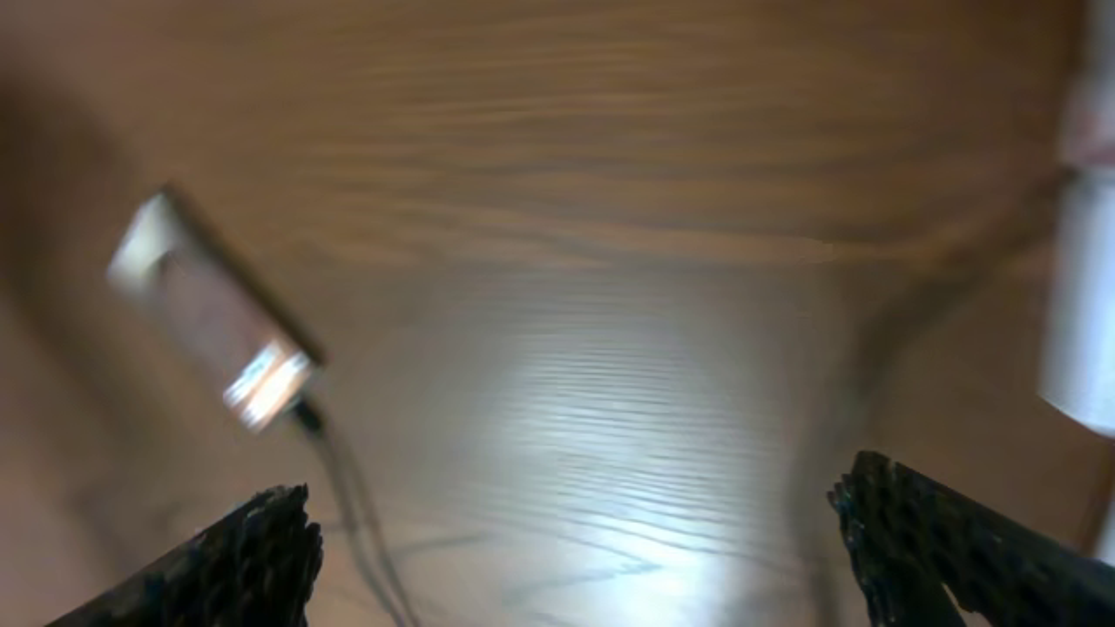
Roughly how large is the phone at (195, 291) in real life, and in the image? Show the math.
Actual size ≈ 16.1 cm
Edges: (132, 223), (295, 399)
Apparent size = √((295 - 132)² + (399 - 223)²) = 240 px
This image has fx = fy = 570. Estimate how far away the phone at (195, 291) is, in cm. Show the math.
Depth = focal length × actual size / apparent size = 570 × 16.1 / 240 = 38.2 cm
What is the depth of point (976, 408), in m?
0.27
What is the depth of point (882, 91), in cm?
25.1
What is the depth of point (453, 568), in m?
0.38
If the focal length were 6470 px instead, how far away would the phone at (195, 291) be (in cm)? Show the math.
Depth = focal length × actual size / apparent size = 6470 × 16.1 / 240 = 434.0 cm
